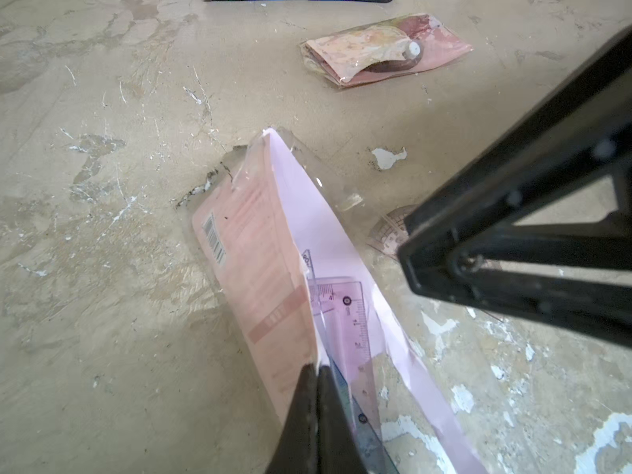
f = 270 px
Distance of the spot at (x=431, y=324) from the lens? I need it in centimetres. ~16.6 centimetres
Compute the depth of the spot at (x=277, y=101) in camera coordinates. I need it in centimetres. ~23.4 centimetres
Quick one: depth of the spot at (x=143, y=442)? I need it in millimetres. ~132 millimetres
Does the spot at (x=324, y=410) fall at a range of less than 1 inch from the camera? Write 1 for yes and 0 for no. 0
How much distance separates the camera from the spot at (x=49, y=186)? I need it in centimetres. ~18.2 centimetres
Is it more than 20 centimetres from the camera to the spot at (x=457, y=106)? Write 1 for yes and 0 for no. 1
